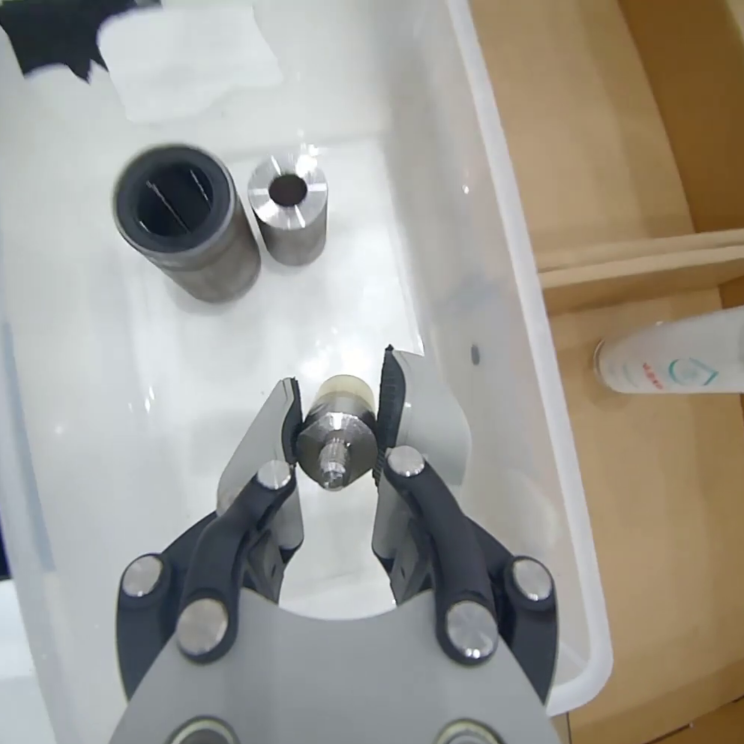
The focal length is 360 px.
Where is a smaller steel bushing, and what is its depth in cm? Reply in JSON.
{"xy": [289, 210], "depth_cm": 16.9}
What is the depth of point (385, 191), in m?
0.224
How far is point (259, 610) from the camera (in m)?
0.061
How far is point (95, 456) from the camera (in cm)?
20.3
